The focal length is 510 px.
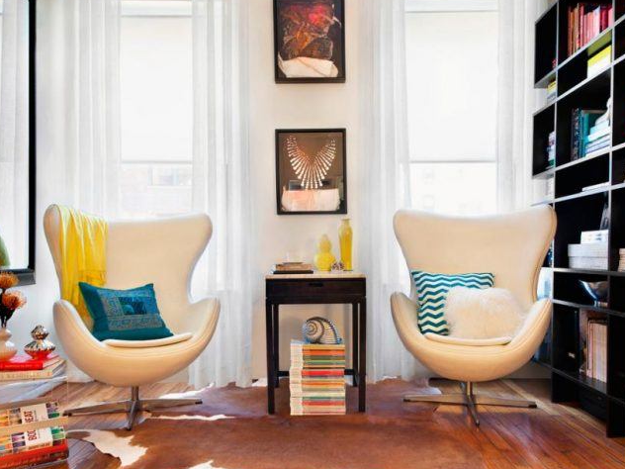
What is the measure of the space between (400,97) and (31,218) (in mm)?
2454

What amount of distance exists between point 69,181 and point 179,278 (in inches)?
41.3

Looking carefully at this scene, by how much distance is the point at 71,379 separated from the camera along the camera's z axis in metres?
3.22

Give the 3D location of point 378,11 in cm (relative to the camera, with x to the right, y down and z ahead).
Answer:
(43, -145, 336)

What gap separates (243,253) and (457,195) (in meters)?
1.50

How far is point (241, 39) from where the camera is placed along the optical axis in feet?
10.9

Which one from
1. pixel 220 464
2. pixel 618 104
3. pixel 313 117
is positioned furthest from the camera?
pixel 313 117

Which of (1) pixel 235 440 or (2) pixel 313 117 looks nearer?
(1) pixel 235 440

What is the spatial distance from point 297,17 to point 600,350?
2.69 metres

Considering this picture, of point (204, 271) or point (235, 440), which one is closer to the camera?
point (235, 440)

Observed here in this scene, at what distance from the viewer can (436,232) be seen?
298cm

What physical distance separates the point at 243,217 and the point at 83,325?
4.18ft

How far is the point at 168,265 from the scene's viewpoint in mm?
2897

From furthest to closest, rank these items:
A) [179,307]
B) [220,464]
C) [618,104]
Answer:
[179,307] → [618,104] → [220,464]

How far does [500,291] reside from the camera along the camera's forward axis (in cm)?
263

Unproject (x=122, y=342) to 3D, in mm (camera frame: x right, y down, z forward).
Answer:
(-863, 491, 2259)

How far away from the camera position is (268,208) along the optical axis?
11.3ft

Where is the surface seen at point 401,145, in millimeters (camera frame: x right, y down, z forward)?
(575, -569, 3308)

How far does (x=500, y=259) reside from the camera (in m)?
2.92

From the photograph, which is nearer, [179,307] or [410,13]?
[179,307]

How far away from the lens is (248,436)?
2275 millimetres

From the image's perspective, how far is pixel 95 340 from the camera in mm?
2226

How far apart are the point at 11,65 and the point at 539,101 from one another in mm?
3232
